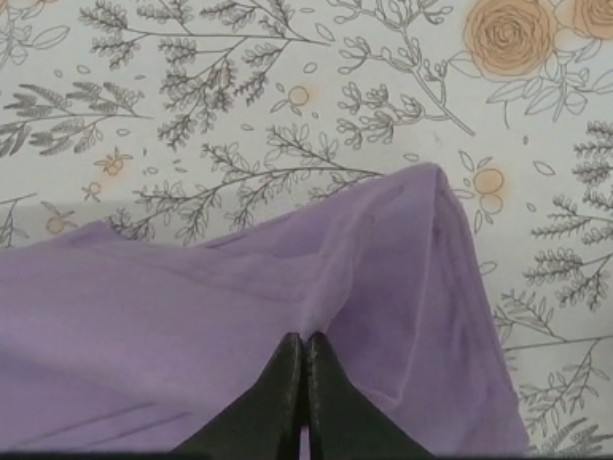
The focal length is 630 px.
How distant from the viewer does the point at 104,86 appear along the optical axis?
1.003 ft

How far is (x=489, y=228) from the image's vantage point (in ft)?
0.91

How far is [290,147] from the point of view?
0.955 ft

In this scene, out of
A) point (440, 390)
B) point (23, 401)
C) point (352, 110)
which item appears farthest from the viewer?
point (23, 401)

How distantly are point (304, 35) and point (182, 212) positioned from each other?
99mm

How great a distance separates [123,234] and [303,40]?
0.409 ft

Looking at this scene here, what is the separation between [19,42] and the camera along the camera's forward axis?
12.32 inches

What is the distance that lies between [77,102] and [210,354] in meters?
0.15

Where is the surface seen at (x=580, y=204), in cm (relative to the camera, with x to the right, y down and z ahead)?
(11.9, -1.1, 27.1)

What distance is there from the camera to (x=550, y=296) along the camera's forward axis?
272 millimetres

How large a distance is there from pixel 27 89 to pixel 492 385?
0.26 m

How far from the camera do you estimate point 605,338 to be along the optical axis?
0.27 metres

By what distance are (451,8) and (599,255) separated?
126 millimetres

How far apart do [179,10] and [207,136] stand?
0.06m

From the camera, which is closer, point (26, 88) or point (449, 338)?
point (449, 338)

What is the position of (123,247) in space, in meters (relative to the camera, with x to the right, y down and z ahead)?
(-0.085, 0.008, 0.290)

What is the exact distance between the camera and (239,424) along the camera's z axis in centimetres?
9.1

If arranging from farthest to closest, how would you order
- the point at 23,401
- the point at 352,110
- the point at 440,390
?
the point at 23,401, the point at 352,110, the point at 440,390

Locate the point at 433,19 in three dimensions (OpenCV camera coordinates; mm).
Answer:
(57, -93, 283)

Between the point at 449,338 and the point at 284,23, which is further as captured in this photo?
the point at 284,23

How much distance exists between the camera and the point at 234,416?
3.69 inches

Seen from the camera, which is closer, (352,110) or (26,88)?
(352,110)

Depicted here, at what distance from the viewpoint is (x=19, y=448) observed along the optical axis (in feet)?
1.01
